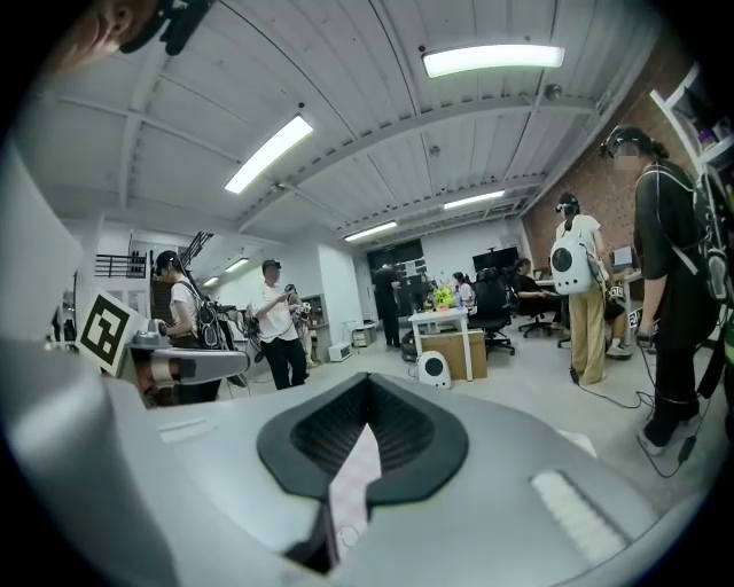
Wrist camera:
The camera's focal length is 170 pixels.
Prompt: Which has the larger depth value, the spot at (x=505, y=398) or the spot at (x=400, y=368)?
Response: spot at (x=400, y=368)

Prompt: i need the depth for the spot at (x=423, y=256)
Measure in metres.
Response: 4.7

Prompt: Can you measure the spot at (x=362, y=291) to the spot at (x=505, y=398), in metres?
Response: 4.3

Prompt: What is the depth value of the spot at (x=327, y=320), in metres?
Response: 3.2

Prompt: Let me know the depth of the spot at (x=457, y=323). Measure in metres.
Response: 2.7

